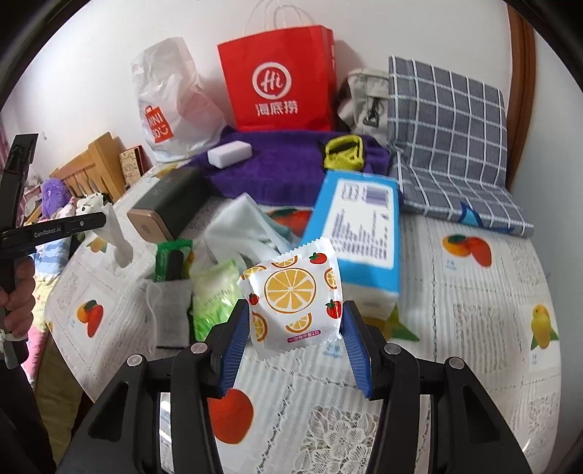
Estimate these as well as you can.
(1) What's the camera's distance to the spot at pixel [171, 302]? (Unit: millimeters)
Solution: 215 millimeters
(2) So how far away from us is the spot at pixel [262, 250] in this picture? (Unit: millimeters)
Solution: 235 millimeters
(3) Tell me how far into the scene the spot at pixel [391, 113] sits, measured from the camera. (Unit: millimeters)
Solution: 306 millimeters
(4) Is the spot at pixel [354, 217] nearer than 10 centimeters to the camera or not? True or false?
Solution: false
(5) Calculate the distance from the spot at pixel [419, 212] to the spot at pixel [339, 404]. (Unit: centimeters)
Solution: 25.4 centimeters
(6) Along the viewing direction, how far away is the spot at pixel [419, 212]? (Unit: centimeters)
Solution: 27.3 centimeters
